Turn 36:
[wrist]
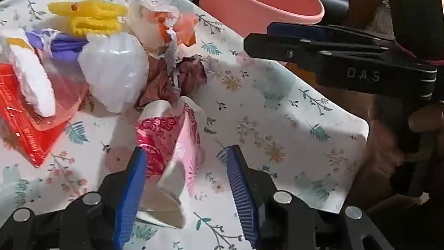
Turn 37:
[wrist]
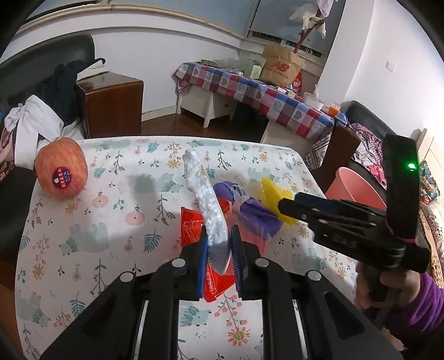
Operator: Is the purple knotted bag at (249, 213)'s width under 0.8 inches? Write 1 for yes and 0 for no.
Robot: 0
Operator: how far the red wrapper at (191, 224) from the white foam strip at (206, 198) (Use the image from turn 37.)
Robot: about 1.7 inches
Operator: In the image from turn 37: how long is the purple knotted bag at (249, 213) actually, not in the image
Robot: about 4.0 inches
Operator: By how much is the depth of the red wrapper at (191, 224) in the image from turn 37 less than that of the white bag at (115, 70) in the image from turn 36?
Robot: 1.1 inches
